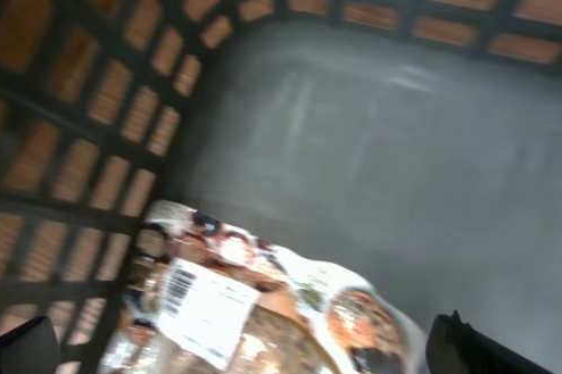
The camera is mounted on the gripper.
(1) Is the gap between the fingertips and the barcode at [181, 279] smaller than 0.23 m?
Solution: yes
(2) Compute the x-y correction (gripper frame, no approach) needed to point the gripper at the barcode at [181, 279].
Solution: left 0.031 m, down 0.044 m
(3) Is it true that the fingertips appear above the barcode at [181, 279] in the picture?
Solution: no
